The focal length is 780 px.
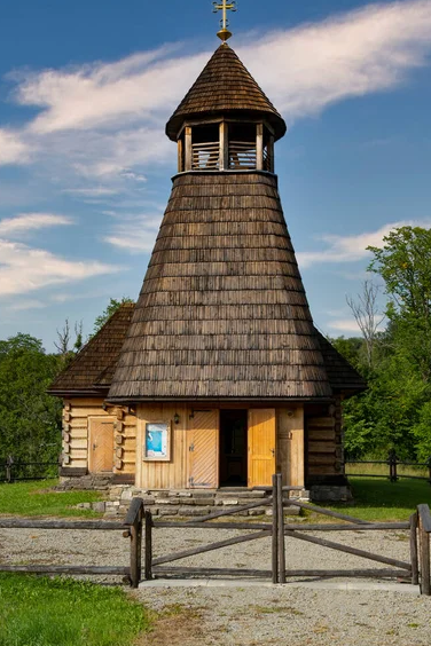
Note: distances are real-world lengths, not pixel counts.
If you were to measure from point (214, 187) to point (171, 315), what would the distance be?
4.03m

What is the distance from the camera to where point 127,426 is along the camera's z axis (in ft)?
73.5

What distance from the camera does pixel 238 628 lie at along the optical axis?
841 centimetres

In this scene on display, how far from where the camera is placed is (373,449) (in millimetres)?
35549

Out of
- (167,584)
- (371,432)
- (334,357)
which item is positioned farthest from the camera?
(371,432)

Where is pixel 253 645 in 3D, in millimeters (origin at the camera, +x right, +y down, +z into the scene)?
(383, 3215, 7824)

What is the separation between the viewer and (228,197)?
21.2m

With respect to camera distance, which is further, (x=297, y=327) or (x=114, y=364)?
(x=114, y=364)

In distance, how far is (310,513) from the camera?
60.4ft

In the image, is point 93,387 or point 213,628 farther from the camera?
point 93,387

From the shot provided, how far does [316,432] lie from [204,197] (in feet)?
24.2

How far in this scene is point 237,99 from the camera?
21.6 meters

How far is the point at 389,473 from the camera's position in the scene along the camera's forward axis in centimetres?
3324

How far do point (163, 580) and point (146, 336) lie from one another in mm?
9762

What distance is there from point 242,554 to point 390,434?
21.2m

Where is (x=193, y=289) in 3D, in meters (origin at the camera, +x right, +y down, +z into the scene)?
(-0.57, -0.87, 20.10)

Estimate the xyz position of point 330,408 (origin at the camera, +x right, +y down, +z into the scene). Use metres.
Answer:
(3.26, 2.41, 22.19)

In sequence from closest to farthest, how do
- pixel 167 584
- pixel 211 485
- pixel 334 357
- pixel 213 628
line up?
pixel 213 628 → pixel 167 584 → pixel 211 485 → pixel 334 357

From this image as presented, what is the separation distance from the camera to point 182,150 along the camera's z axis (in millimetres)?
22778

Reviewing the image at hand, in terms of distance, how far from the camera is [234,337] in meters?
19.4

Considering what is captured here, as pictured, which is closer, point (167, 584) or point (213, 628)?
point (213, 628)

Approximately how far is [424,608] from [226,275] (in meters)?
12.1

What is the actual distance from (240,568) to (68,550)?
400 centimetres
